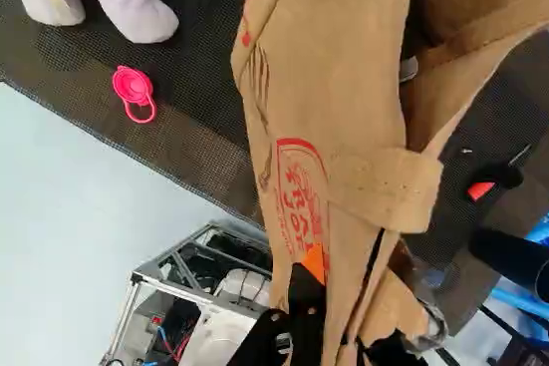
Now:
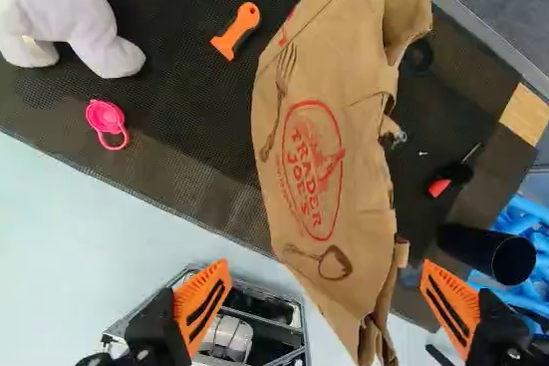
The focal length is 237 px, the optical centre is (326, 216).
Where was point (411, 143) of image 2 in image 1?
[457, 137]
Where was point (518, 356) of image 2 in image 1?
on the gripper
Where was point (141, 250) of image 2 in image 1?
[157, 223]
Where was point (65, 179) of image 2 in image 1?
[83, 145]
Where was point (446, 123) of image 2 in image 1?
[497, 119]
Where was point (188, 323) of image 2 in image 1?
moved
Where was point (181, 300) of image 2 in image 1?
moved
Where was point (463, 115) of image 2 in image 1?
[517, 112]
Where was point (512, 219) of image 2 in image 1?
[536, 224]
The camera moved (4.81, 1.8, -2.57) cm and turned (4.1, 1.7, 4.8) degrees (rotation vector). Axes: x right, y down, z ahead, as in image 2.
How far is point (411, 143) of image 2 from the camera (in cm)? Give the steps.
Match in image 1: (457, 137)
Lens distortion: small
With the camera's turn undone = (457, 137) rotated by (-4.1, -1.7, -4.8) degrees = (439, 147)
Disparity in x = 439 - 411 = 28 px
Pixels from centre = 439 - 326 = 113 px
Depth = (focal length * move right - pixels from centre * move ahead) / disparity = (237 * 4.81 - 113 * (-2.57)) / 28 = (1139.97 - (-290.41)) / 28 = 1430.38 / 28 = 51.1 cm
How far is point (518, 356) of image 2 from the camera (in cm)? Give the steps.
Match in image 1: it moves with the camera, so can't triangulate
Depth by eye ≈ 10.2 cm
